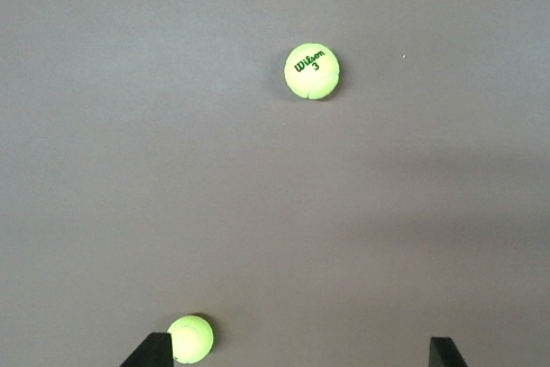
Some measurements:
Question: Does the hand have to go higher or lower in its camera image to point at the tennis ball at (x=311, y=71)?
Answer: Up

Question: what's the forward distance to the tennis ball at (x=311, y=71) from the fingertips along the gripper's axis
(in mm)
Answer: 374 millimeters

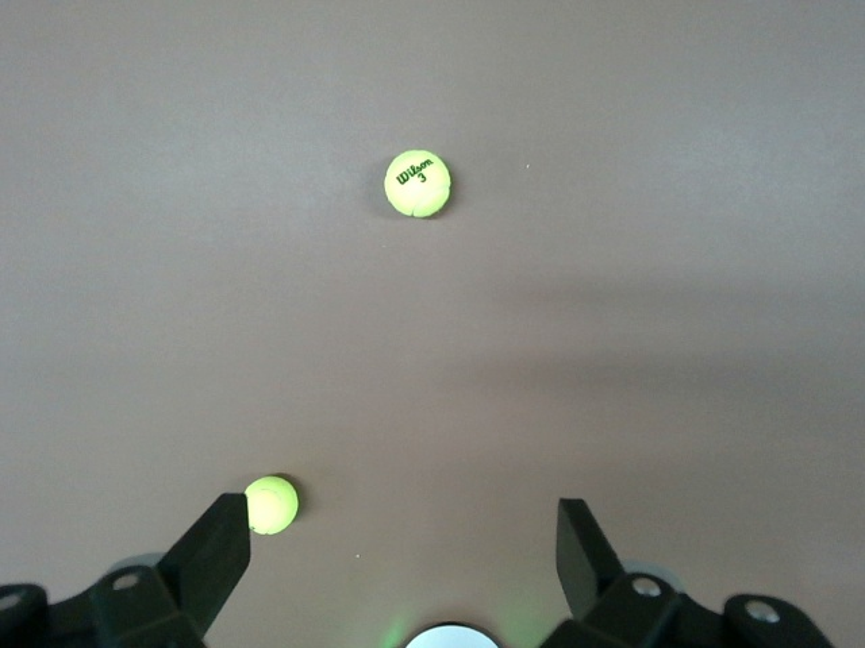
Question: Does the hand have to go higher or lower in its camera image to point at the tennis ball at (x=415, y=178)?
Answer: Up

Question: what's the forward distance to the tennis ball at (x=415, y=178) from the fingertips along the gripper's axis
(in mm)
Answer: 376 millimeters

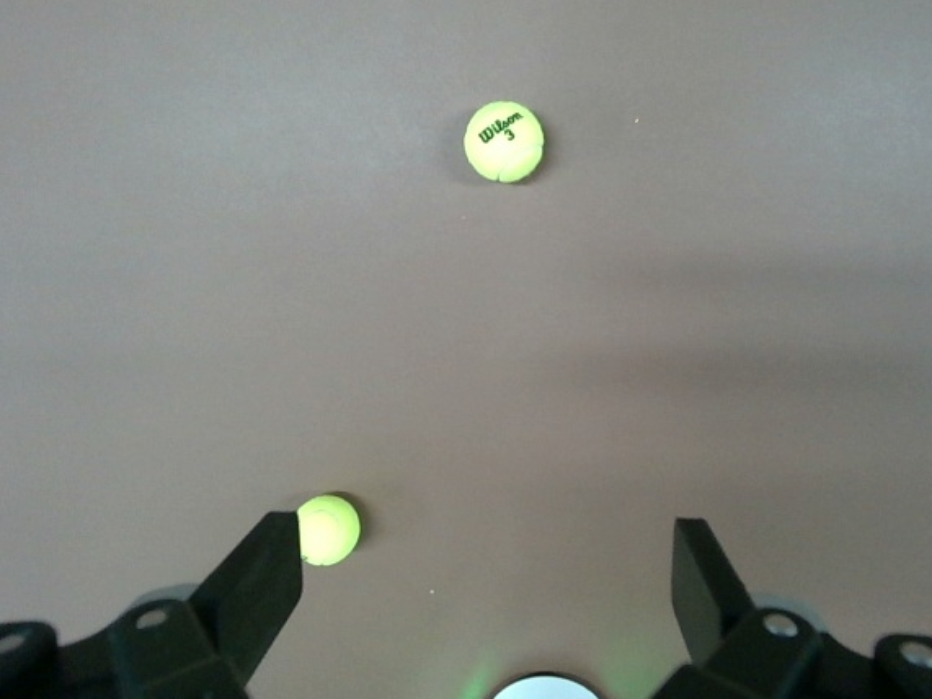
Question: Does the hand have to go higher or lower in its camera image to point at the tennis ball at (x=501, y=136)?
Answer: Up

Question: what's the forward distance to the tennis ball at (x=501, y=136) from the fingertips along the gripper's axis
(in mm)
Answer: 378 millimeters

